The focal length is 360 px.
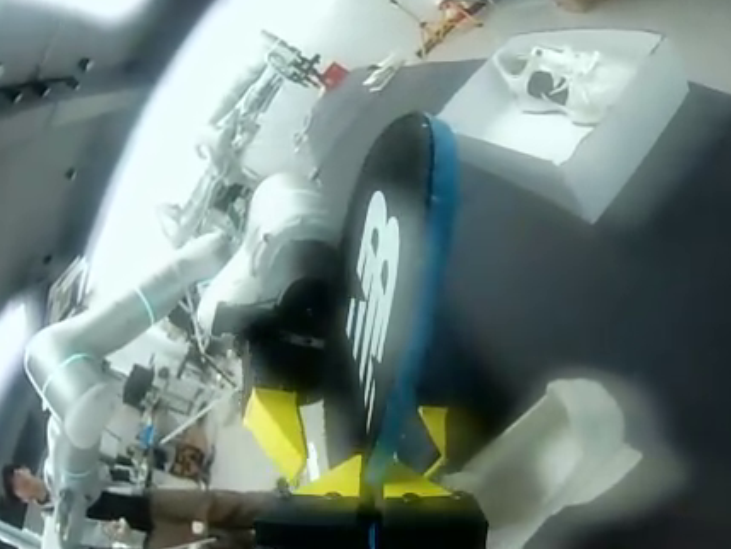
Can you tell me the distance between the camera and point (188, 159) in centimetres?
390.5

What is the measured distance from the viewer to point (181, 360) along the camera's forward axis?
15.746 ft

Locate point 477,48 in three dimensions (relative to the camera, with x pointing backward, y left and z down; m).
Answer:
(-3.121, -1.130, -2.426)

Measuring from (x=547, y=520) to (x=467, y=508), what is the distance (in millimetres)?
277

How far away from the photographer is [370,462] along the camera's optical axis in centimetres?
8.9

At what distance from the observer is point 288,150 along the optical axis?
429.0 cm

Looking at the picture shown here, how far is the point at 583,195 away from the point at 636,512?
33.2 cm

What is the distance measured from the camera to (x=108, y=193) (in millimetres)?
3641

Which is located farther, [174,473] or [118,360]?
[118,360]

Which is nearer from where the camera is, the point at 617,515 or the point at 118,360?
the point at 617,515

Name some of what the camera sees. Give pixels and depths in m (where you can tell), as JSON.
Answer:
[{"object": "white cardboard box", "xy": [610, 133], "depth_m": 0.319}, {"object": "long black foam insole", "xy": [380, 287]}]

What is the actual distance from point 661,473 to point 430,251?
0.30 meters

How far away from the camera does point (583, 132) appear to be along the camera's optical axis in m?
0.44

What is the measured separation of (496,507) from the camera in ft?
0.69

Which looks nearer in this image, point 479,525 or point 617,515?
point 479,525

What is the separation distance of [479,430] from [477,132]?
0.57m

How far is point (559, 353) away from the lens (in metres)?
0.33

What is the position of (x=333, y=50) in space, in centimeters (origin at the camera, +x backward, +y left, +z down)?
(-377.4, 40.7, -275.9)
